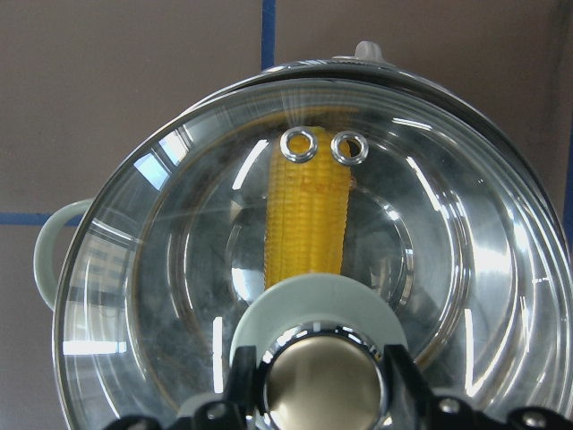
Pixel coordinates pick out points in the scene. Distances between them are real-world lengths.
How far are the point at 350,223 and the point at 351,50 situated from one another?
133mm

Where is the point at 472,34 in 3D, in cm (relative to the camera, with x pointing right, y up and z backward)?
(13.5, 13.3, -30.9)

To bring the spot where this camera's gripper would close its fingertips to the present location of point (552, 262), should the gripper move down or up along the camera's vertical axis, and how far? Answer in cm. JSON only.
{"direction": "up", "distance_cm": 3.7}

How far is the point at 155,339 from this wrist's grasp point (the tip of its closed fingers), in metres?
0.112

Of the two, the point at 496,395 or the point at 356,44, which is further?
the point at 356,44

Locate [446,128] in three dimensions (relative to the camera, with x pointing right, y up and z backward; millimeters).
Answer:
(72, 39, -194)

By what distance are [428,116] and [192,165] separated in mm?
118

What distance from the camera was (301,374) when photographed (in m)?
0.138

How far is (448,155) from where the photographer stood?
20.7 cm

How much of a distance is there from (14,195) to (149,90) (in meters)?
0.140

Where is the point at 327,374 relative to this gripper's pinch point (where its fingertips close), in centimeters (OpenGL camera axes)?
(0.1, 0.6, 2.1)

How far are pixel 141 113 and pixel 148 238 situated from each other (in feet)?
0.470

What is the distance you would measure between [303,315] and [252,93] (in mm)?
104

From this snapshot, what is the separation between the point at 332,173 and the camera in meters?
0.230

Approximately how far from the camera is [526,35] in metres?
0.308

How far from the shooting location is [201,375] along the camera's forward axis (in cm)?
24.6

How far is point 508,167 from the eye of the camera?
18.7 cm

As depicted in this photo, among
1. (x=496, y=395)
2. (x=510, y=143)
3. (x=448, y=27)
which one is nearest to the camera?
(x=510, y=143)

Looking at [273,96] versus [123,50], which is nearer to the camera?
[273,96]

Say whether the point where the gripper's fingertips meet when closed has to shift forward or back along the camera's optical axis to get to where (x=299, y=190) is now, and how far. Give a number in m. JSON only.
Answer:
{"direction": "forward", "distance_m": 0.072}

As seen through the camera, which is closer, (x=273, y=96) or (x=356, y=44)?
(x=273, y=96)

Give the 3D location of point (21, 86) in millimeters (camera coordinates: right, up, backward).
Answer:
(-211, 99, -322)

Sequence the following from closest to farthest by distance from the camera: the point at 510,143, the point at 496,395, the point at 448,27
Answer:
the point at 510,143 → the point at 496,395 → the point at 448,27

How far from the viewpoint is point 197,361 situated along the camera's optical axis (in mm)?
247

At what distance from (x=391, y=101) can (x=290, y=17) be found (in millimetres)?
159

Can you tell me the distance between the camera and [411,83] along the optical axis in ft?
0.606

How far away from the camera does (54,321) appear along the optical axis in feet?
0.646
